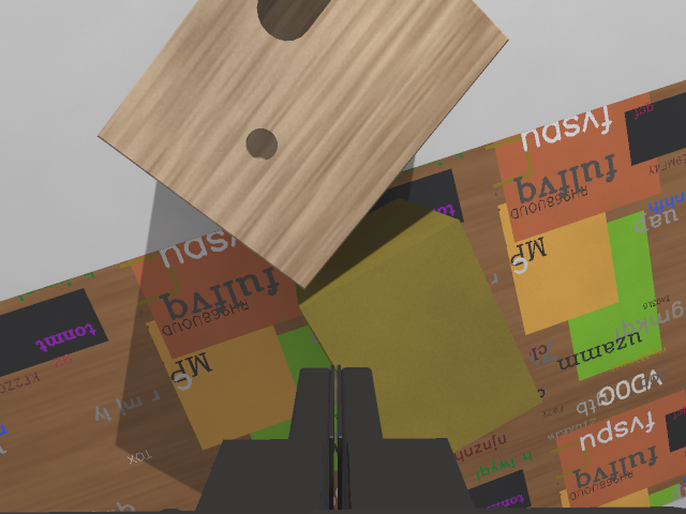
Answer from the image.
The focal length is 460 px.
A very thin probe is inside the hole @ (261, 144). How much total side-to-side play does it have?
about 8 millimeters
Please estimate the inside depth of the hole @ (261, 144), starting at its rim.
about 4 millimeters
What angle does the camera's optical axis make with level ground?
about 75 deg
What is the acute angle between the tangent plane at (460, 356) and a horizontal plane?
about 0 deg
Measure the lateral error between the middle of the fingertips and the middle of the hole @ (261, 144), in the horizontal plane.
about 64 millimeters
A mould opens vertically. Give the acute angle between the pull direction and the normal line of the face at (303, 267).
about 0 deg
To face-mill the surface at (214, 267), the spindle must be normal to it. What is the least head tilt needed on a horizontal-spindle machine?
about 90 deg
